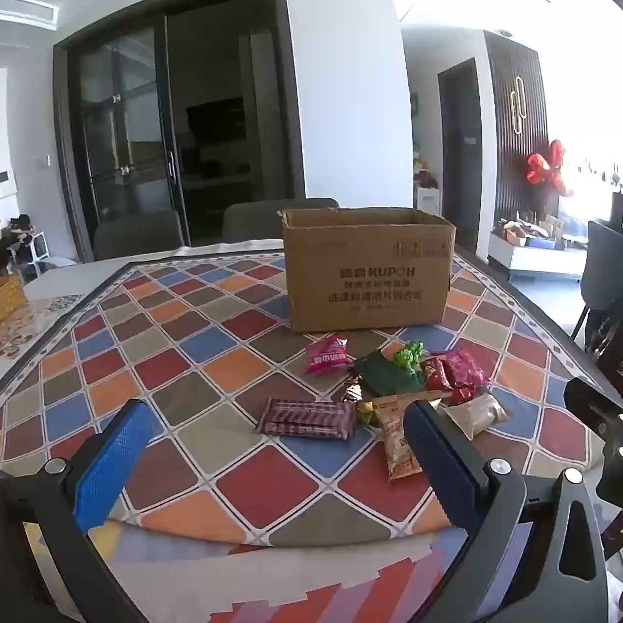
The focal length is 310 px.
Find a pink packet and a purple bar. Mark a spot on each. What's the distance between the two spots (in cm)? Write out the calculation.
Pink packet: at (327, 355), depth ~ 33.6 cm
Purple bar: at (308, 418), depth ~ 27.7 cm
Gap across the image ~ 6.0 cm
Depth gap = 33.6 - 27.7 = 5.9 cm
Straight-line distance = sqrt(gap across the image**2 + depth gap**2) = sqrt(6.0**2 + 5.9**2) = 8.4 cm
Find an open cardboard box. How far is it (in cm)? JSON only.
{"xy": [368, 270], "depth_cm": 37.2}
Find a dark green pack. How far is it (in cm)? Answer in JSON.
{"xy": [385, 374], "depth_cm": 32.1}
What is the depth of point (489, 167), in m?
1.985
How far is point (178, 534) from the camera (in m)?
0.186
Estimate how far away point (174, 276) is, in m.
0.690
